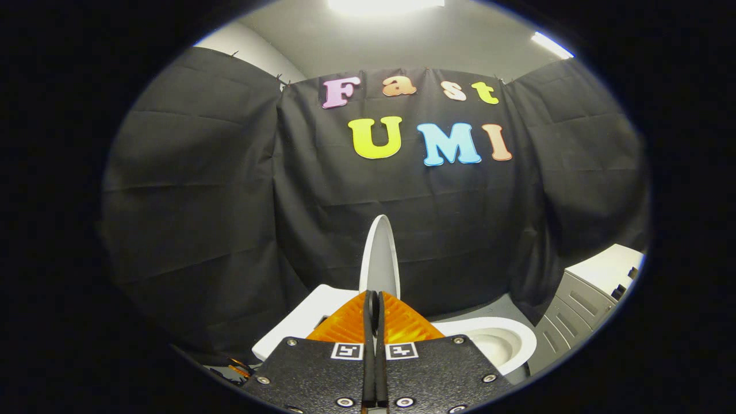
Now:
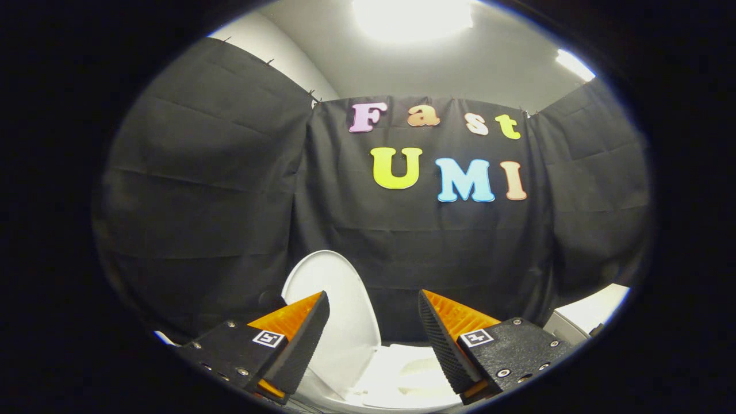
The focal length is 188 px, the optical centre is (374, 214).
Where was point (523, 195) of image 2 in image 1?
[509, 156]
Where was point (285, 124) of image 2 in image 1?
[254, 110]
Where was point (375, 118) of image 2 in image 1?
[348, 92]
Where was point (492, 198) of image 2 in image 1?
[478, 159]
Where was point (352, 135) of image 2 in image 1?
[327, 111]
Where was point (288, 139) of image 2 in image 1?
[258, 123]
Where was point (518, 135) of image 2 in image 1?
[497, 101]
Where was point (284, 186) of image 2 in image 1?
[261, 172]
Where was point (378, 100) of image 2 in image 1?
[349, 75]
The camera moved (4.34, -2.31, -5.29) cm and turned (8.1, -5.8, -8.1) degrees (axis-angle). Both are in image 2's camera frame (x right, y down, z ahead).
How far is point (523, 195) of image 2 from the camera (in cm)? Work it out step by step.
Match in image 1: (509, 156)
Lens distortion: too large to triangulate
Depth by eye ≈ 98.5 cm
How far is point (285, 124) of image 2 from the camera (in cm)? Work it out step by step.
Match in image 1: (254, 110)
Lens distortion: too large to triangulate
Depth by eye ≈ 104.6 cm
